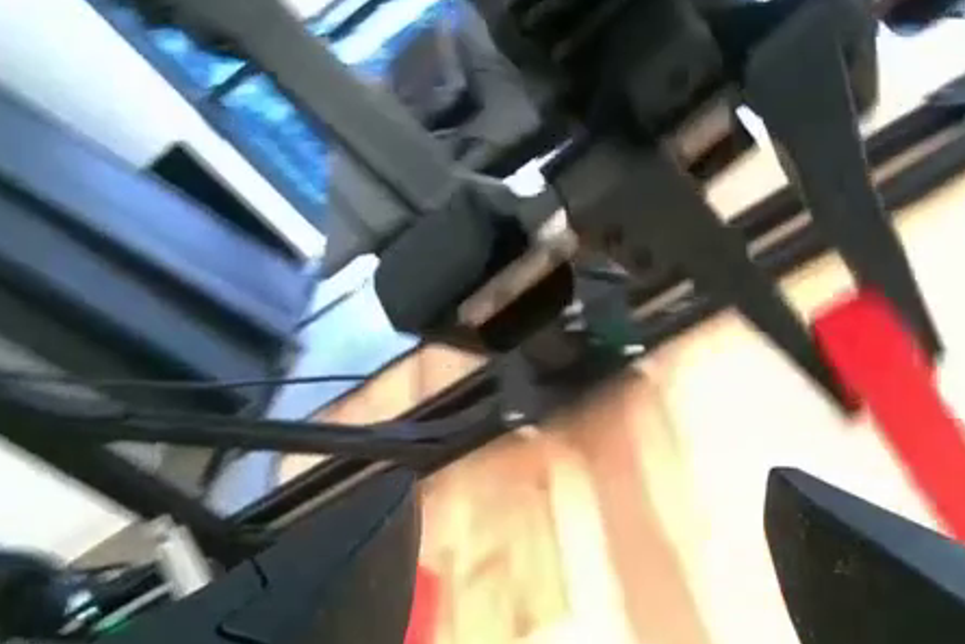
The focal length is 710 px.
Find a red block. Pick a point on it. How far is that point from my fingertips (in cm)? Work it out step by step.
Where the fingertips would meet: pixel (601, 497), depth ≈ 10.9 cm
Red block: pixel (870, 345), depth ≈ 15.6 cm
Ahead = object depth - fingertip depth = 15.6 - 10.9 = 4.7 cm
Right of the fingertips ≈ 6.5 cm
Down from the fingertips ≈ -2.6 cm
Total distance = √(ahead² + right² + down²) = √(4.7² + 6.5² + (-2.6)²) = 8.4 cm
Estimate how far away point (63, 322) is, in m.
2.525
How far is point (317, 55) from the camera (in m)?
0.445
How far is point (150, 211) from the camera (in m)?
2.959
